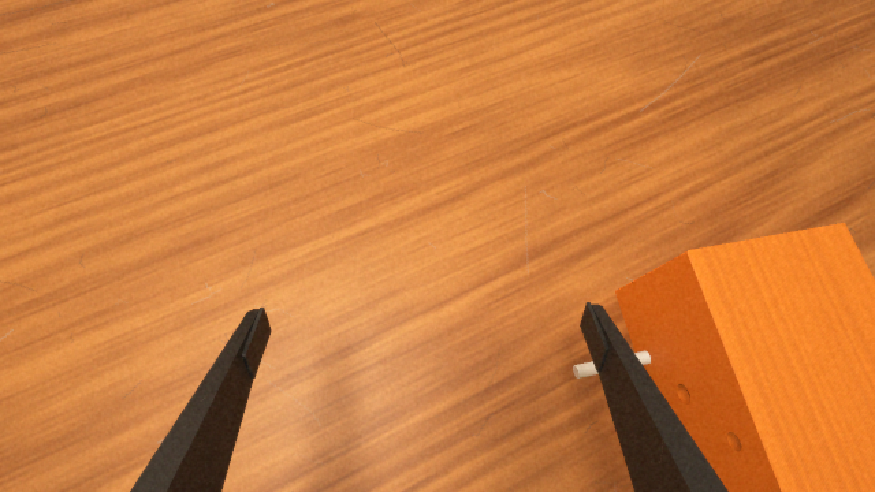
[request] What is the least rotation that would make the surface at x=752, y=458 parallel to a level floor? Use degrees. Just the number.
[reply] 90
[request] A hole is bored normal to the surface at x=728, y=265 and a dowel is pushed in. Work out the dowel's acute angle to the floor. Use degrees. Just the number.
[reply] 90
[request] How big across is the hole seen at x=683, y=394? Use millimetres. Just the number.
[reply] 7
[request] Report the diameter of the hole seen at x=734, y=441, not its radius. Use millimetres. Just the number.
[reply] 6
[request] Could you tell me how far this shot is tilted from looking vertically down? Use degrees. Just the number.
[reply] 20
